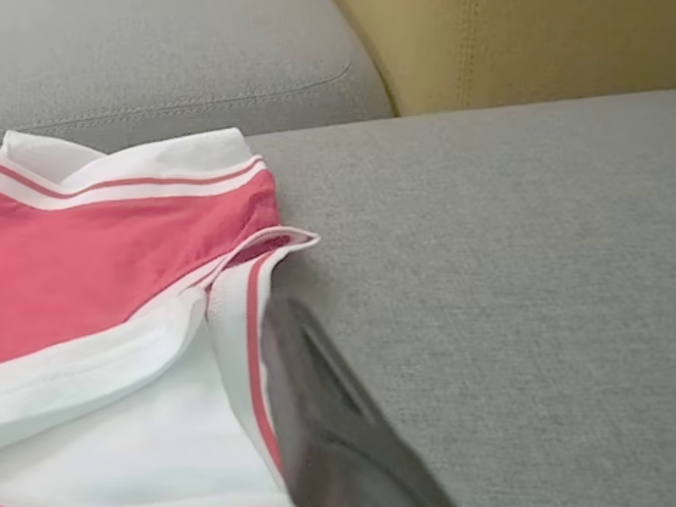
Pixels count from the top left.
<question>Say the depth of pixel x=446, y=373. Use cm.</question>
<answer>24.7</answer>
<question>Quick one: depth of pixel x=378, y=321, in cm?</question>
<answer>26.7</answer>
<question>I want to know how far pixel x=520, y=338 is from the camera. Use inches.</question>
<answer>10.3</answer>
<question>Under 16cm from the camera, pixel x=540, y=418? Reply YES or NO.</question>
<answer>NO.</answer>
